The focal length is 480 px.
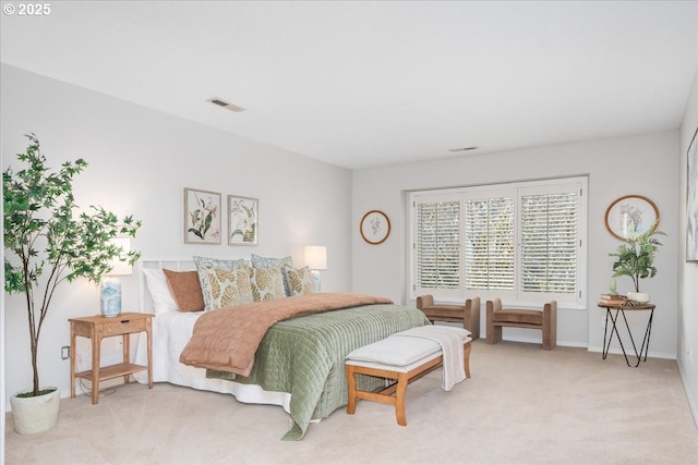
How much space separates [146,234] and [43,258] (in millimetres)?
923

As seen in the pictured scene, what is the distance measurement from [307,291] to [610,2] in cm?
366

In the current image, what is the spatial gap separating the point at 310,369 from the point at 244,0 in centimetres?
220

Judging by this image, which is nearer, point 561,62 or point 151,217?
point 561,62

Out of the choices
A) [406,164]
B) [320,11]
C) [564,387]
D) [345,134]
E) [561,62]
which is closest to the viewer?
[320,11]

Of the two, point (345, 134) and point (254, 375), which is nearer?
point (254, 375)

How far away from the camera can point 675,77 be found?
145 inches

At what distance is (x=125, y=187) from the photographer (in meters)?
4.27

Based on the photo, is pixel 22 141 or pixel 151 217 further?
pixel 151 217

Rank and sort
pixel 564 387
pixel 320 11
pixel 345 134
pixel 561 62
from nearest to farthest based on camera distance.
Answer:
pixel 320 11, pixel 561 62, pixel 564 387, pixel 345 134

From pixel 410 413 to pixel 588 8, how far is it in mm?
2726

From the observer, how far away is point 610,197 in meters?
5.56

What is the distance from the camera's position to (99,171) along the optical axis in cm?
407

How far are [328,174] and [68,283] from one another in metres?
3.93

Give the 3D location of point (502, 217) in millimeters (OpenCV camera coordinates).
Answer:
(2032, -203, 6391)

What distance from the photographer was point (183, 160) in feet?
15.8

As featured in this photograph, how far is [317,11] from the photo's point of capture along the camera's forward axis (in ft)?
8.70

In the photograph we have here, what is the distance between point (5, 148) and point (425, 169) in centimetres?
494

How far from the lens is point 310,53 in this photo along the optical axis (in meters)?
3.23

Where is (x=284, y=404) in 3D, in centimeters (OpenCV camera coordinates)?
(-45, 120, 335)

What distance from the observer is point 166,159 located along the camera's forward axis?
15.3 ft

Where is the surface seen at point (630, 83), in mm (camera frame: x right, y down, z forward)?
(2224, -1179, 3801)

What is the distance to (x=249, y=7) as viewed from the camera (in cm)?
261
